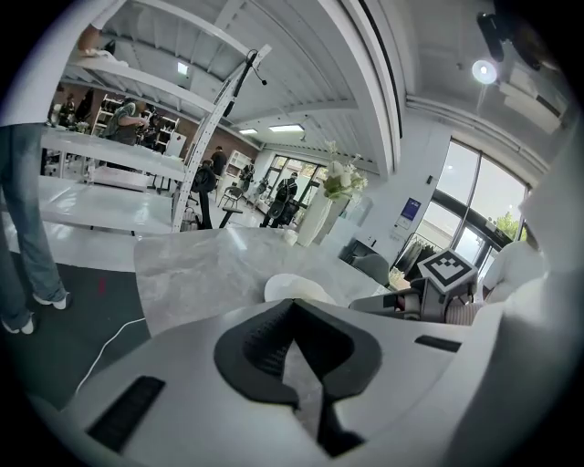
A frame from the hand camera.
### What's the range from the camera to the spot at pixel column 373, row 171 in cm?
302.9 centimetres, roughly.

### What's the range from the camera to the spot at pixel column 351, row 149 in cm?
299.3 centimetres, roughly.

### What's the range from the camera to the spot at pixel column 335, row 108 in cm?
167.2 centimetres, roughly.

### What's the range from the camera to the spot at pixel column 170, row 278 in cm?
15.2 centimetres, roughly.

